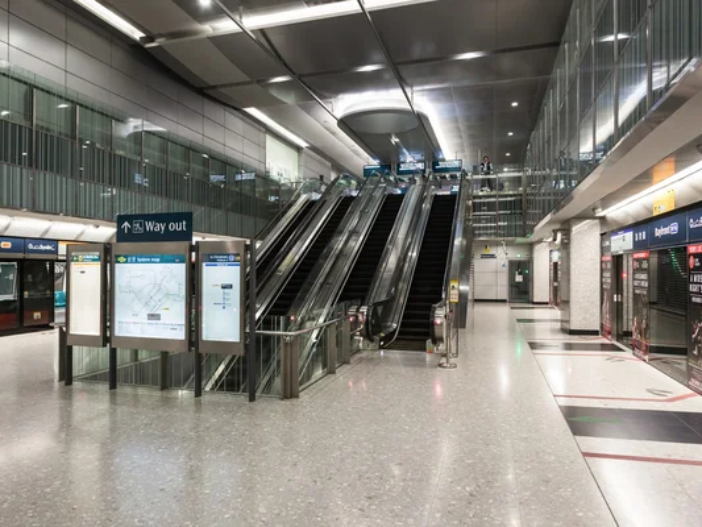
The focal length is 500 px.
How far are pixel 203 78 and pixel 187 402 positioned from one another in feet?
42.8

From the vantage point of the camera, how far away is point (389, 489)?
3.43 metres

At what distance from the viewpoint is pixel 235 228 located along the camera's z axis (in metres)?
17.7

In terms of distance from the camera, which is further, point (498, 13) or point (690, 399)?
point (498, 13)

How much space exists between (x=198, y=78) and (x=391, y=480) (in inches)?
622

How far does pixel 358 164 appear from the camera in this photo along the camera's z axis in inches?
1229

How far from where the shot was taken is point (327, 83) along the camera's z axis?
16.6 m

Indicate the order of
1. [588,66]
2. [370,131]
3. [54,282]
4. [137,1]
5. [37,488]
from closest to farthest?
[37,488]
[588,66]
[137,1]
[54,282]
[370,131]

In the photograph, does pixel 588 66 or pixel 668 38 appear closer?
pixel 668 38

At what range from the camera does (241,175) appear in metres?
18.3

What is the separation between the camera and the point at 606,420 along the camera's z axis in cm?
526

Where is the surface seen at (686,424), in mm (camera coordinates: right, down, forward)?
(3481, 1674, 5218)

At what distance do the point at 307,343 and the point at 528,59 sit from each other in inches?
468

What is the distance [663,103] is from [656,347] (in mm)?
5469

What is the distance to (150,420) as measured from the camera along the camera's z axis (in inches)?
196

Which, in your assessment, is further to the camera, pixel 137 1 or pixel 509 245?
pixel 509 245

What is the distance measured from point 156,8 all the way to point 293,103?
291 inches

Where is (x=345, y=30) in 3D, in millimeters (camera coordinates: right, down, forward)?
(-144, -6123, 13093)

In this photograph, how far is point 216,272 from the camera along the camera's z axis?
595 centimetres

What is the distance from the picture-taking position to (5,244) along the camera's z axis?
11.6 m

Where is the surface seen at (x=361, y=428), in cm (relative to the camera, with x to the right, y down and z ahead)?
(10, 160, 480)

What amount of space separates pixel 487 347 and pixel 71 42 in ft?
41.4

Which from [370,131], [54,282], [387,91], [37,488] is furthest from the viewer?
[370,131]
